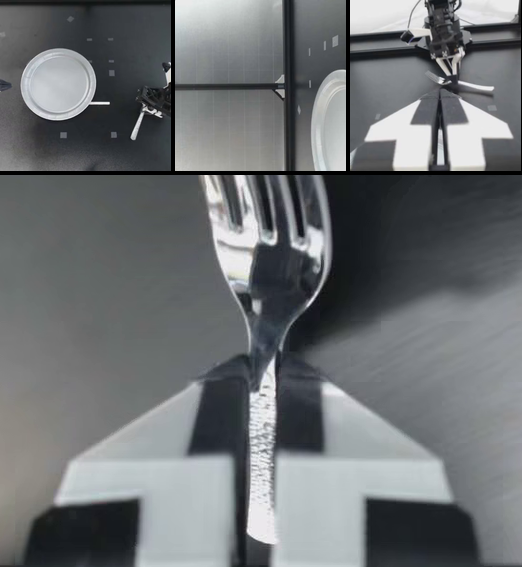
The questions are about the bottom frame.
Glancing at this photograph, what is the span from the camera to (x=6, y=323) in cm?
17.7

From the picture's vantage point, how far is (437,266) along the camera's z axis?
4.68 inches

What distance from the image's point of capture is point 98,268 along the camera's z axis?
14.7 cm

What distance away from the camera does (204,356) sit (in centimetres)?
15.9

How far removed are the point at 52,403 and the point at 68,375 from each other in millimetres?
22

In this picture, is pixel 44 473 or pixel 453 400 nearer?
pixel 453 400

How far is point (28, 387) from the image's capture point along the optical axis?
20.0cm

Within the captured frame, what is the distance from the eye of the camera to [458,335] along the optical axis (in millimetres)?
128

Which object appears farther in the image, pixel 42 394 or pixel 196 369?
pixel 42 394

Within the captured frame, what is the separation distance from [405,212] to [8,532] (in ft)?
0.935

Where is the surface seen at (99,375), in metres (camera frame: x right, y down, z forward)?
(-0.048, 0.001, 0.181)

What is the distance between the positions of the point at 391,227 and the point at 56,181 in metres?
0.074

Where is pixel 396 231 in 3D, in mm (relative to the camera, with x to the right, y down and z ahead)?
(26, -27, 117)

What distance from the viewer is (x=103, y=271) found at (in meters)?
0.148

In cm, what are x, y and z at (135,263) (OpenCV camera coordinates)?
(-2.9, -2.5, 14.2)

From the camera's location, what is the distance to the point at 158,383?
0.174 metres

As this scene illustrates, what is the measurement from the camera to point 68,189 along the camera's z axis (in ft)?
0.442

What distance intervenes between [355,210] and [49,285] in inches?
3.35

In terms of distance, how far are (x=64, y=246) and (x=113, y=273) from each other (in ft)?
0.044

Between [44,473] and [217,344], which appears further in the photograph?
[44,473]

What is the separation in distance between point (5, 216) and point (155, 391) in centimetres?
6.1

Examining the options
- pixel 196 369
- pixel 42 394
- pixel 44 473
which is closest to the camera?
pixel 196 369

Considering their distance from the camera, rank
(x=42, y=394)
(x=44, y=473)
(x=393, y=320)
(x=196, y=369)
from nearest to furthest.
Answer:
(x=393, y=320) → (x=196, y=369) → (x=42, y=394) → (x=44, y=473)
